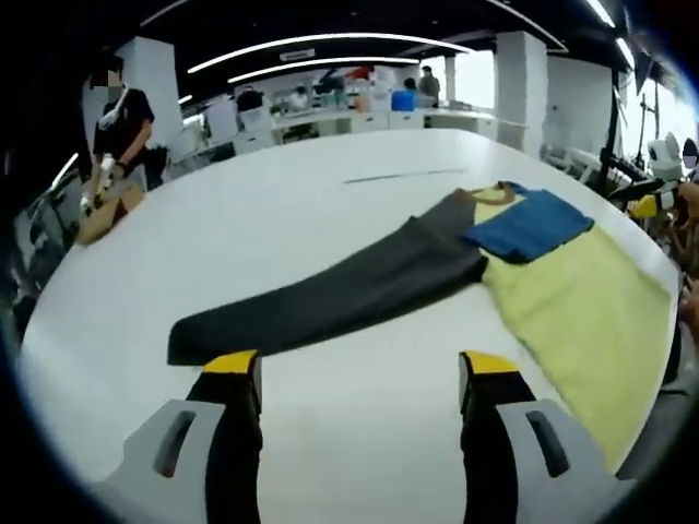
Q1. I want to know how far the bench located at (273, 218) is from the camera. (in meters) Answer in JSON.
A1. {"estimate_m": 0.345}

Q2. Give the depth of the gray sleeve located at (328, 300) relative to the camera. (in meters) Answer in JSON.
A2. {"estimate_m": 0.204}

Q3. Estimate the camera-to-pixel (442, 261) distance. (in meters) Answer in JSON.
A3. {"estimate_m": 0.229}

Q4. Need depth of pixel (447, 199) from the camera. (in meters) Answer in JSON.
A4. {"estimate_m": 0.346}

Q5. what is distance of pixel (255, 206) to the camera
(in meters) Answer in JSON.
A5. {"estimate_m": 0.390}

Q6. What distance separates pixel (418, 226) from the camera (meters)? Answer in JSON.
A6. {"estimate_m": 0.286}

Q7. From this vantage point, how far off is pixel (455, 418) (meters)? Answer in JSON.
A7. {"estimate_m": 0.120}

